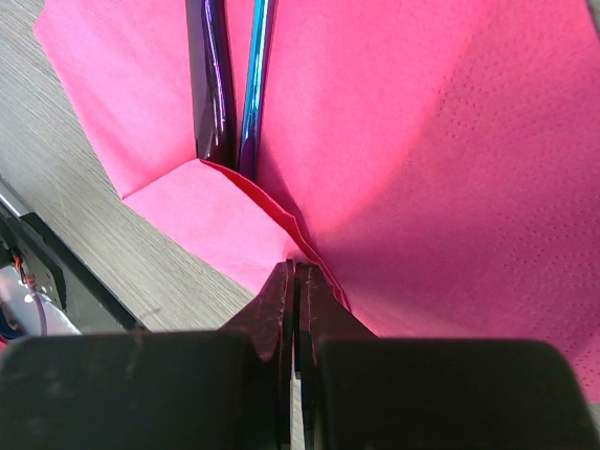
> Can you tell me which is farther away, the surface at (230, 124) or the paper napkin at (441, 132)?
surface at (230, 124)
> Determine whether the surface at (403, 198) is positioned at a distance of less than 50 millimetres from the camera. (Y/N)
N
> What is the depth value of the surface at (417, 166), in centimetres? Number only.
10
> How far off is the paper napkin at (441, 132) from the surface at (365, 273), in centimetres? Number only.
5
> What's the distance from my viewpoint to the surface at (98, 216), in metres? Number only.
0.26
